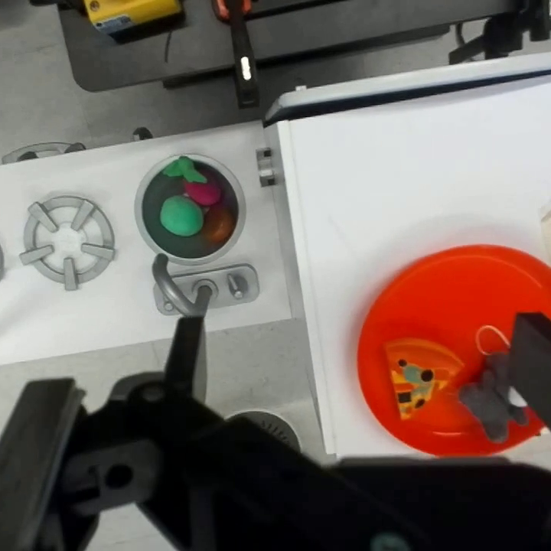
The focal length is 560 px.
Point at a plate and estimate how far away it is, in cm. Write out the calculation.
Pixel: (458, 294)
Edges: (414, 448), (515, 249)
Span in pixels = sqrt((515 - 414)**2 + (448 - 249)**2) = 223 px
True span ~ 18.4 cm
Depth = focal length * true span / span in pixels = 560 * 18.4 / 223 = 46.2 cm
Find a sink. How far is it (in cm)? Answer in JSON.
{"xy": [140, 217], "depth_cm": 84.5}
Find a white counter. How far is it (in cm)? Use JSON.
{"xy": [106, 326], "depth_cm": 88.6}
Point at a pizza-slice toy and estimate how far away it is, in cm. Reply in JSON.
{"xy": [421, 376], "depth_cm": 46.0}
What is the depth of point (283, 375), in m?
1.405
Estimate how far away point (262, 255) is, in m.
0.863
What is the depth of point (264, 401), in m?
1.422
